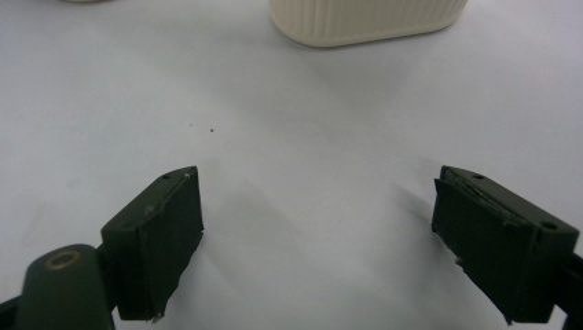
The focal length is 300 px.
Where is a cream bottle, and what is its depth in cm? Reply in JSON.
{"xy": [365, 19], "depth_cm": 13.1}
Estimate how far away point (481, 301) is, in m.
0.09
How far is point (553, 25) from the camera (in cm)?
14.6
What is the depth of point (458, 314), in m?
0.09
